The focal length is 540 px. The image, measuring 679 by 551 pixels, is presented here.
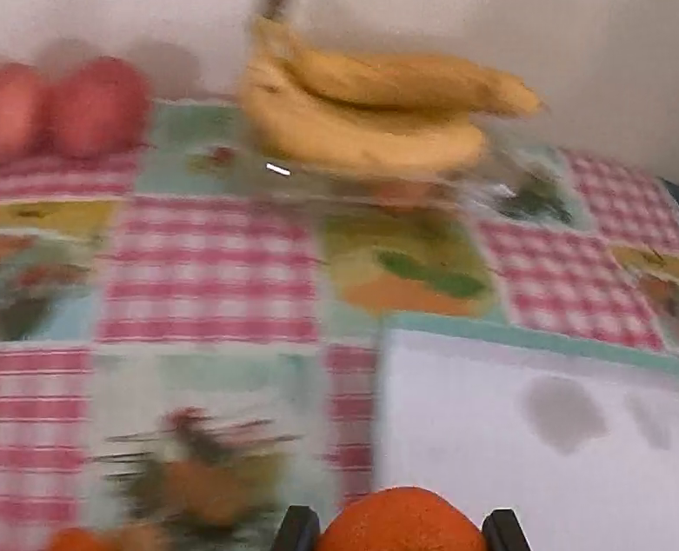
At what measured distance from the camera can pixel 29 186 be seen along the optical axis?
0.333 metres

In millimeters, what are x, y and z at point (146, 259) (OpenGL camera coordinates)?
(-113, 13, -300)

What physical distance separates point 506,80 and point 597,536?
0.951ft

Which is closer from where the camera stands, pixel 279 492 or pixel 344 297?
pixel 279 492

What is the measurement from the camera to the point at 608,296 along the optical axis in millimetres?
349

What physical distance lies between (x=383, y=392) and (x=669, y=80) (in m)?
0.433

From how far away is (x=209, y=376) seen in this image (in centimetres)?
25.9

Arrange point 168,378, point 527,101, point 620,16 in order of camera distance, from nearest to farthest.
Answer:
1. point 168,378
2. point 527,101
3. point 620,16

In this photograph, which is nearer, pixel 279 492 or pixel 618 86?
pixel 279 492

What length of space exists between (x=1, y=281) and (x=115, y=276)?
7.4cm

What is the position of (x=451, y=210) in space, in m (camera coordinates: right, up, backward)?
(0.080, 0.049, -0.383)

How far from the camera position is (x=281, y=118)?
0.962 ft

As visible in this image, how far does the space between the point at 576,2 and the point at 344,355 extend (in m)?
0.357

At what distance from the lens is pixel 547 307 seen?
32.8 centimetres

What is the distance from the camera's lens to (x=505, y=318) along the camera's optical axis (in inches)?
12.41

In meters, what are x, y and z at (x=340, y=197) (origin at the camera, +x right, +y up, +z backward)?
(0.000, 0.046, -0.316)

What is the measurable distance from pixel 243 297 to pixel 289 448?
0.088m

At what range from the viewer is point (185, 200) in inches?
13.55

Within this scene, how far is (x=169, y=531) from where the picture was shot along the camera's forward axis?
207mm

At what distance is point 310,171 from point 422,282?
3.75 inches

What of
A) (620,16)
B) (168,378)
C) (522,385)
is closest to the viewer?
(168,378)

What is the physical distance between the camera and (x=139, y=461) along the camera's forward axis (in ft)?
0.741
